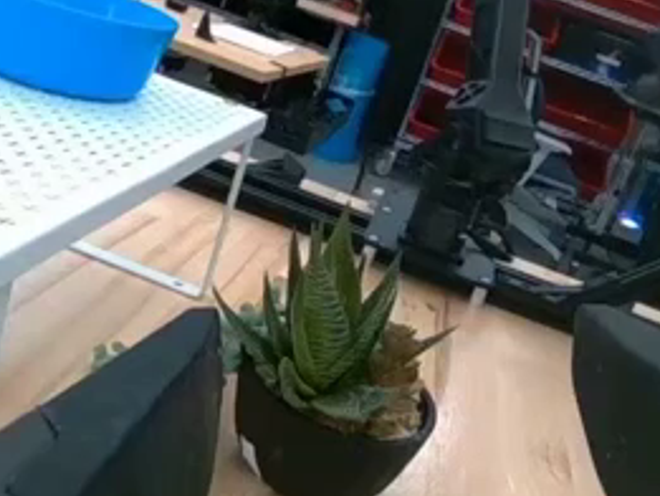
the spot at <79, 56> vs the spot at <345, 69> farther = the spot at <345, 69>
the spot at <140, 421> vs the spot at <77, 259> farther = the spot at <77, 259>
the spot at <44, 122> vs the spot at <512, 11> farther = the spot at <512, 11>
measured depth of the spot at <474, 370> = 62 cm
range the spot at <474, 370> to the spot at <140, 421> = 56 cm
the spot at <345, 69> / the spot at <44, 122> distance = 312 cm
